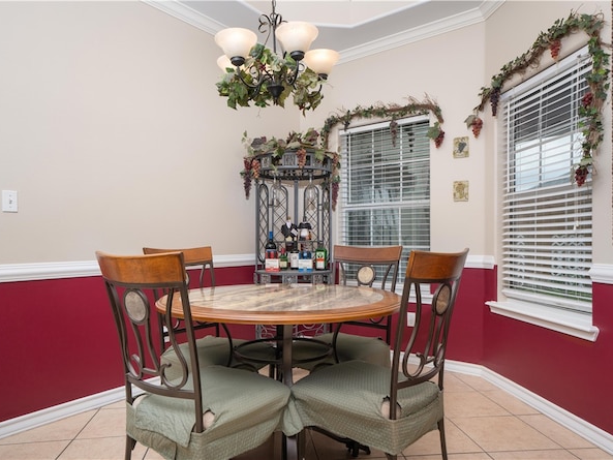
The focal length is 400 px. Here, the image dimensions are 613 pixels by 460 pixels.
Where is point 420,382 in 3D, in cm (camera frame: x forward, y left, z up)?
(148, -42, -57)

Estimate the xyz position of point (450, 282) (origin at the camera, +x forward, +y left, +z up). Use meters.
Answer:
(1.50, -0.55, -0.20)

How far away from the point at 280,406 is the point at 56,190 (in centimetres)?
187

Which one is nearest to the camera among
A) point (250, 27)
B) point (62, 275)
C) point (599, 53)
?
point (599, 53)

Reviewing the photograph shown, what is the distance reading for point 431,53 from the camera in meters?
3.30

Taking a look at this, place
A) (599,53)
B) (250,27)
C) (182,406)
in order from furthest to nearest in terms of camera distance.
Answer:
1. (250,27)
2. (599,53)
3. (182,406)

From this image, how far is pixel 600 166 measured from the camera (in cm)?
203

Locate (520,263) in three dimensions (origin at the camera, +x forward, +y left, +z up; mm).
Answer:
(2772, -1503, -232)

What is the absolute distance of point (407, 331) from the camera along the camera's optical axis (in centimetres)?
322

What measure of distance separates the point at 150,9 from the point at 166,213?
1450 millimetres

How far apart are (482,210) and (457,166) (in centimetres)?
40

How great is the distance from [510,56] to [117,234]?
2953 mm

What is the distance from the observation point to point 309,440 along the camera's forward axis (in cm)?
208

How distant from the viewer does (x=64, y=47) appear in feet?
7.96

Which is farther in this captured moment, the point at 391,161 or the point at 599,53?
the point at 391,161

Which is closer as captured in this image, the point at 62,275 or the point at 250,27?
the point at 62,275

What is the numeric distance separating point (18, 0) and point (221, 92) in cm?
131

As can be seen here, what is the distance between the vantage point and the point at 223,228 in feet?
11.0

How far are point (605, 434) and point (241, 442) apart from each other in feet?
6.00

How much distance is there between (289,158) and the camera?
3.18 m

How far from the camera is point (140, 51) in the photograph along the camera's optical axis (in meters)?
2.81

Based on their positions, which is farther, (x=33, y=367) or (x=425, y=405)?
(x=33, y=367)

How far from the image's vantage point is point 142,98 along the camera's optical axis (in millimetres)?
2827
